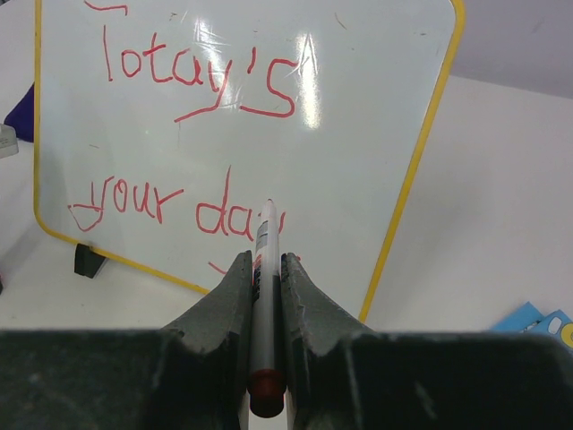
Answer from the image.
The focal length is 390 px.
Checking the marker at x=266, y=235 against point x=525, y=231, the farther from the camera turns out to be point x=525, y=231.
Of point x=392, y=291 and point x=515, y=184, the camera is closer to point x=392, y=291.
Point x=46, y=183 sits 14.9 inches from the camera.
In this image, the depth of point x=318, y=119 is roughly 11.5 inches.
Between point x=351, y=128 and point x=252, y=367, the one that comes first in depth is point x=252, y=367.
